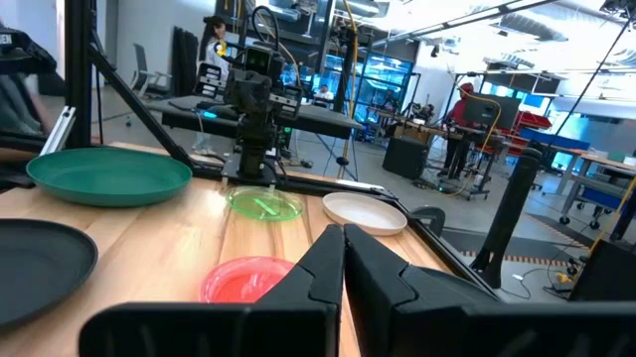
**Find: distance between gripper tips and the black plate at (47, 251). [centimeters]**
40.3 centimeters

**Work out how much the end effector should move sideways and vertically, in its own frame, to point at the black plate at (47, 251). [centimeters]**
left by 31.2 centimeters, down by 14.4 centimeters

